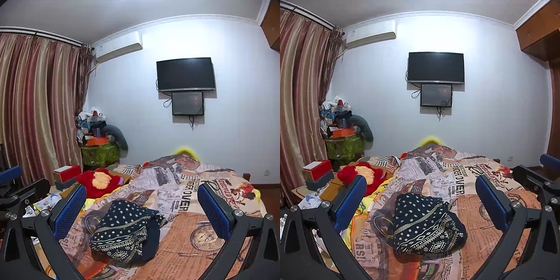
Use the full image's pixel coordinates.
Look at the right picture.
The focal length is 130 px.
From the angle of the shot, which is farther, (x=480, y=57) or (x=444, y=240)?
(x=480, y=57)

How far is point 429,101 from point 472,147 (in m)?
0.882

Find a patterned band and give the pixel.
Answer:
(425, 224)

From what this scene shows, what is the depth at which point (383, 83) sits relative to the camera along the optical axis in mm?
1711

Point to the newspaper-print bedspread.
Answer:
[476,194]

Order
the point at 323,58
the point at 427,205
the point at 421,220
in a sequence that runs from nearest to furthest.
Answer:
the point at 421,220, the point at 427,205, the point at 323,58

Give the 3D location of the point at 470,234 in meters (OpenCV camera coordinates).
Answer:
(0.155, 0.291, 0.306)

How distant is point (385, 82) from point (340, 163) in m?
1.295

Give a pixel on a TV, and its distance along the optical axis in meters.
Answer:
(435, 67), 1.534 meters

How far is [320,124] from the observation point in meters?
1.468

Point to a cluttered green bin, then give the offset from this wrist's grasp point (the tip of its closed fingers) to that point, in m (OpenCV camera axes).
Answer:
[343, 146], offset (-0.973, 0.055, 1.344)

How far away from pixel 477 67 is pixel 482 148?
1.177 metres

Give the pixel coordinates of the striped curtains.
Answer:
(287,108)

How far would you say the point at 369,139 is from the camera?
6.103 feet

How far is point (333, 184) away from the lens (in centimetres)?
69.4

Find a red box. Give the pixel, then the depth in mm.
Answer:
(317, 170), 844 mm

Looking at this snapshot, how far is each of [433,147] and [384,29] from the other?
1.811 m

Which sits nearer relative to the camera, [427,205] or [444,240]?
[444,240]

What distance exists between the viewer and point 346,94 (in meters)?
1.790

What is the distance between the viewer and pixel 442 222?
0.339m

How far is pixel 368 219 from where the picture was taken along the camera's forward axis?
0.380 m

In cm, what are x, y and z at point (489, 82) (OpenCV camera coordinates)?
(97.0, -80.1, 154.2)

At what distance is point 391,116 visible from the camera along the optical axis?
1.807m
